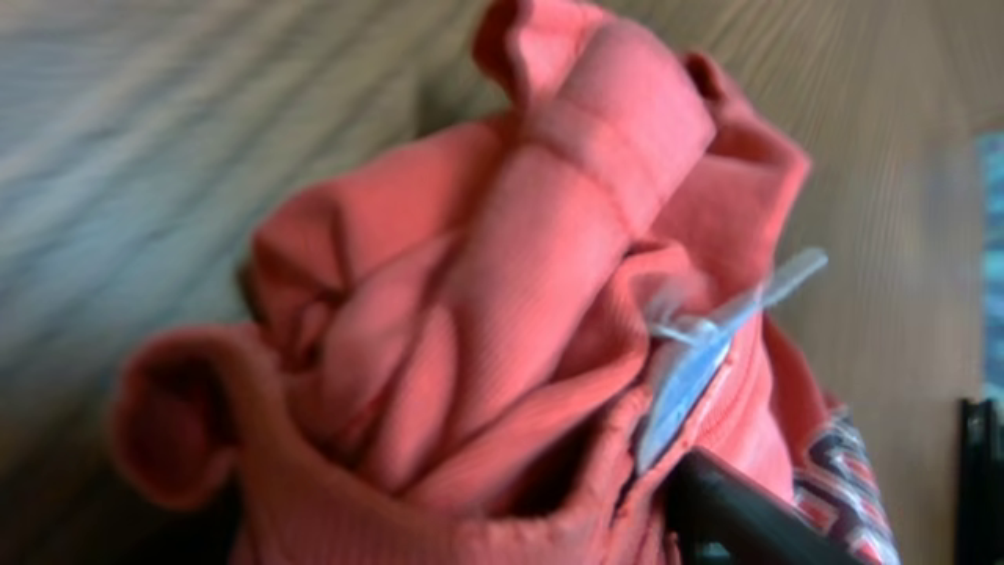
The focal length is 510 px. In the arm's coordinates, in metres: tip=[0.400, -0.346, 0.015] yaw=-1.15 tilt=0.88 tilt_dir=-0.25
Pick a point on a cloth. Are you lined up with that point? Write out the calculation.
Cloth: pixel (413, 413)
Going straight down, the gripper lands at: (498, 464)
Gap right in the picture ~ -0.025 m
Gap up in the picture ~ 0.010 m
Picture right, in the arm's axes = (cos(yaw), sin(yaw)) = (cos(-1.15), sin(-1.15)) = (0.408, -0.913)
Picture up, in the arm's axes = (-sin(yaw), cos(yaw)) = (0.913, 0.408)
Move = gap right * picture right + gap up * picture up = -0.025 * (0.408, -0.913) + 0.010 * (0.913, 0.408) = (-0.001, 0.027) m
Target = tip + move = (0.400, -0.346) + (-0.001, 0.027) = (0.399, -0.319) m
Length of the move = sqrt((-0.001)**2 + 0.027**2) = 0.027 m
Lined up (within 0.02 m)? 0.027 >= 0.02, so no
